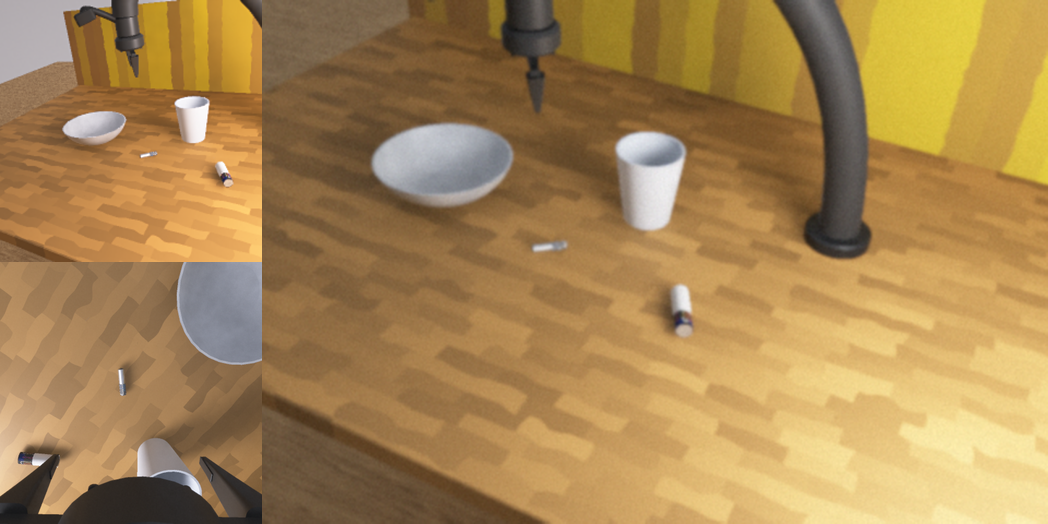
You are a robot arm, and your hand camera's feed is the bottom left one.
TCP to the battery at 121,381 along tool axis (centimeters) = 22.1
fingertip closer (the bowl or the cup) = cup
